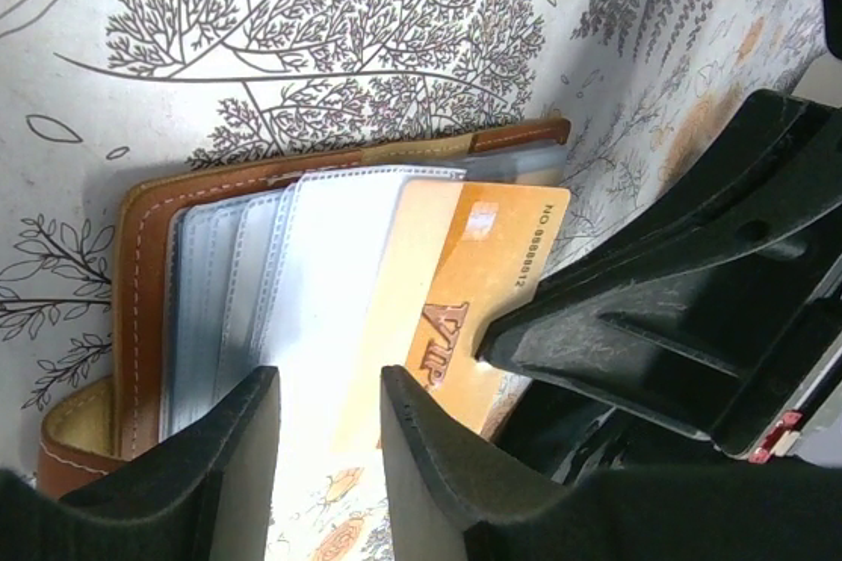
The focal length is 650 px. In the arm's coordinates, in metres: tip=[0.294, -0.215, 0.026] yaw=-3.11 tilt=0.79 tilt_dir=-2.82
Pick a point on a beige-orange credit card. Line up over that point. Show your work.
Beige-orange credit card: at (466, 289)
Where the gripper would land: (300, 350)
Error right in the picture ≈ 0.053 m
Error up in the picture ≈ -0.006 m, after correcting for the viewing angle (in raw pixels, the point is above the landing spot)
Picture right, in the arm's axes = (cos(yaw), sin(yaw)) = (cos(-3.11), sin(-3.11)) = (-1.000, -0.032)
Picture up, in the arm's axes = (-sin(yaw), cos(yaw)) = (0.032, -1.000)
Move = error right * picture right + error up * picture up = 0.053 * (-1.000, -0.032) + (-0.006) * (0.032, -1.000) = (-0.053, 0.004) m
New position = tip + move = (0.294, -0.215) + (-0.053, 0.004) = (0.241, -0.211) m
Distance to move = sqrt((-0.053)^2 + 0.004^2) = 0.053 m
Lined up before moving (within 0.02 m)? 0.053 >= 0.02, so no
